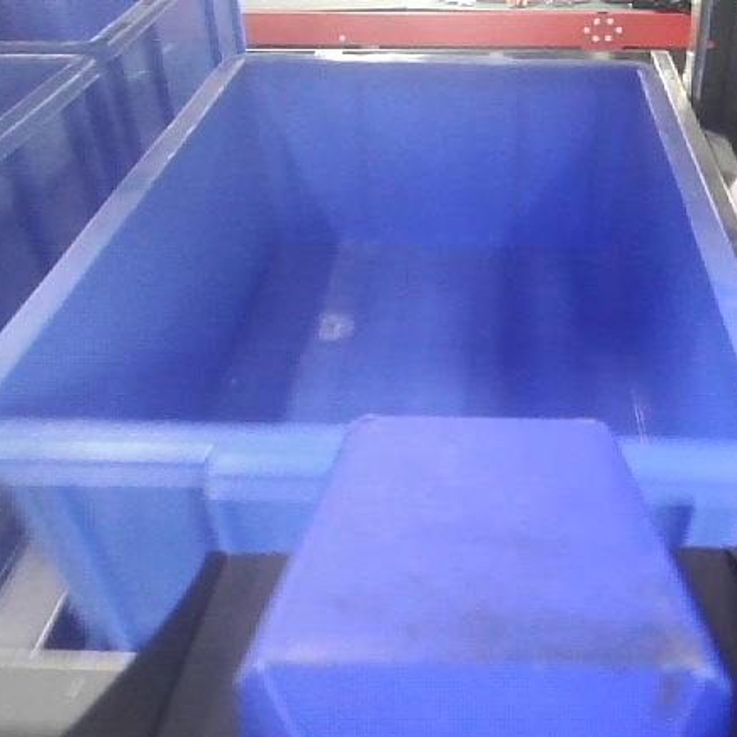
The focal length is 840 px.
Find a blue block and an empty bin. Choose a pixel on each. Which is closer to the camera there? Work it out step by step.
Blue block: pixel (485, 593), depth ≈ 7.8 cm
Empty bin: pixel (36, 426), depth ≈ 34.5 cm
Depths: 7.8 < 34.5
Closer: blue block
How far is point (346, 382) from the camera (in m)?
0.612
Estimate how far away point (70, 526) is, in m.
0.365
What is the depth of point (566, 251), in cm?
75.5
